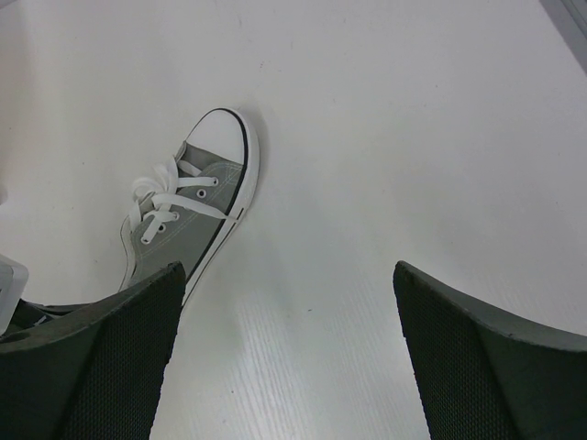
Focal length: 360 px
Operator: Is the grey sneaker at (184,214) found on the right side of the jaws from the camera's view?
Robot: nope
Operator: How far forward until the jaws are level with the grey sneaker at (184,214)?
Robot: Roughly 5.4 in.
